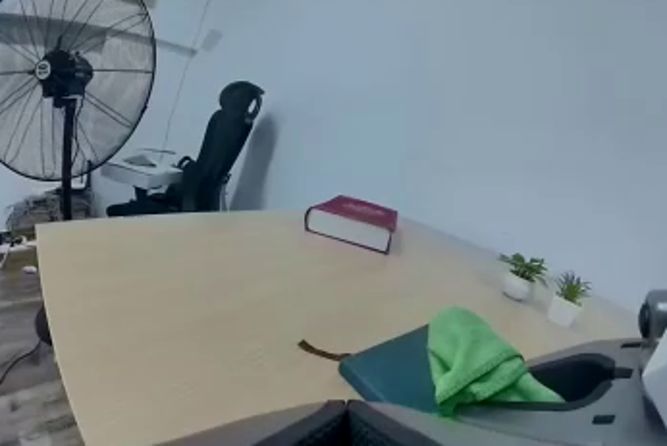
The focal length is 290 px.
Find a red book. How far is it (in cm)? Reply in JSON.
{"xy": [347, 221], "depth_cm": 55.1}
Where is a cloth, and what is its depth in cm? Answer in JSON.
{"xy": [477, 367], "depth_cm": 15.8}
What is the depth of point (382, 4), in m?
1.034
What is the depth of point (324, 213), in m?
0.554
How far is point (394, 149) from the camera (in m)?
1.120
